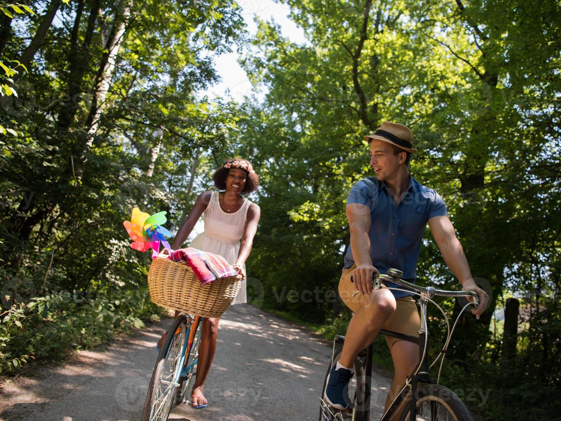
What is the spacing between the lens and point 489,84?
31.4ft

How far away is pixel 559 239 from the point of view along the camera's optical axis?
7.99 meters

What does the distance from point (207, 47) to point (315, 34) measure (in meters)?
8.22

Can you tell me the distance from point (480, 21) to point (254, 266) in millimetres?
22863

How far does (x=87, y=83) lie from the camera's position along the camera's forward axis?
8787 mm

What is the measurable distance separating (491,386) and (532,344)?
0.94 m

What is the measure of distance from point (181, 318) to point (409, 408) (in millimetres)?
1826

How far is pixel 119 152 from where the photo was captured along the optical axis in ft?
29.9

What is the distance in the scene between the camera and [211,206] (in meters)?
4.35

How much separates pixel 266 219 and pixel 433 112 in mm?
12295

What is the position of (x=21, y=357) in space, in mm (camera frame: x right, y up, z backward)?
(-2472, -1404, -4652)

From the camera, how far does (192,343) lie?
157 inches

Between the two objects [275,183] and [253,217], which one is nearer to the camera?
[253,217]

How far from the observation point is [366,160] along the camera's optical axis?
1373cm

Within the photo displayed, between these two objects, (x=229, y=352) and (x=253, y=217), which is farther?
(x=229, y=352)

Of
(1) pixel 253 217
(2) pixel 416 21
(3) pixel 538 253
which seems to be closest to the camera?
(1) pixel 253 217

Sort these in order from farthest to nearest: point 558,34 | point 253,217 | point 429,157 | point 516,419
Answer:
point 429,157 → point 558,34 → point 516,419 → point 253,217

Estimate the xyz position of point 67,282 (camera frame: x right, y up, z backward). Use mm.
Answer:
(-3625, -1217, -8301)

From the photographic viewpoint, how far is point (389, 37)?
16819 millimetres

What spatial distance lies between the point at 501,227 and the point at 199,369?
6.46 m

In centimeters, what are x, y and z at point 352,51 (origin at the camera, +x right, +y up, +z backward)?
(241, 531, -1637)

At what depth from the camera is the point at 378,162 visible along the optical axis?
3.16m

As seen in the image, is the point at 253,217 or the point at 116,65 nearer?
the point at 253,217
